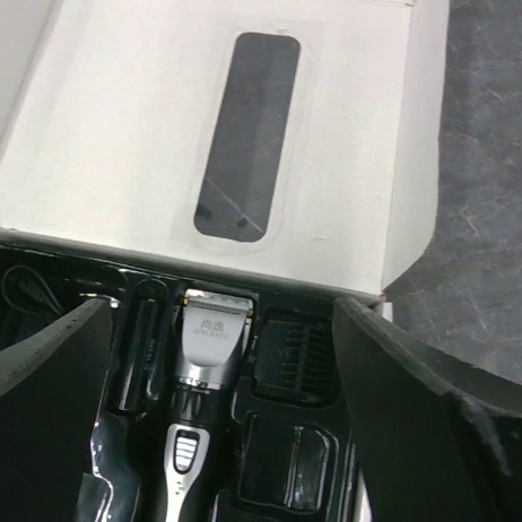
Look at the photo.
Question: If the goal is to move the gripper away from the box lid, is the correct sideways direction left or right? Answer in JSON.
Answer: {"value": "right"}

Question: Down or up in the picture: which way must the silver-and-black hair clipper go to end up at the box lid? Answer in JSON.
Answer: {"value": "up"}

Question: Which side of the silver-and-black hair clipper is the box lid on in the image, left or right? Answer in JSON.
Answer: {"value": "left"}

